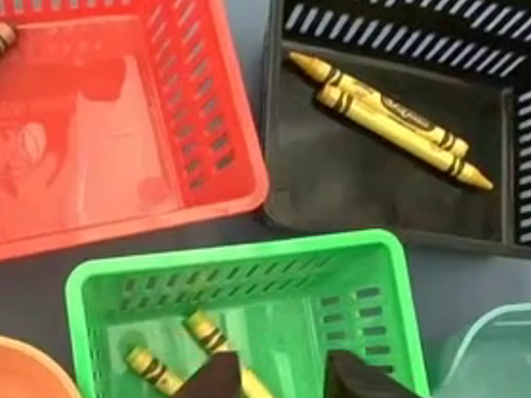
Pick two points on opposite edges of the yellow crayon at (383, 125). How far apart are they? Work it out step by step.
Actual span ≈ 9.1 cm
Edges: (321, 91), (491, 185)
Span in the image = √((491 − 321)² + (185 − 91)²) = 194 px
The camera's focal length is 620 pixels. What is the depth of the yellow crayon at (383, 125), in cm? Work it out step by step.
Distance from the camera = focal length × actual span ÷ span in the image = 620 × 9.1 ÷ 194 = 29.1 cm
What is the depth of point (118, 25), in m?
0.252
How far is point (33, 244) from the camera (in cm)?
17.8
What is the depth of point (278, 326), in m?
0.254
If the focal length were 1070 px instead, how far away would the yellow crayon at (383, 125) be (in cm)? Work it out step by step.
Distance from the camera = focal length × actual span ÷ span in the image = 1070 × 9.1 ÷ 194 = 50.2 cm
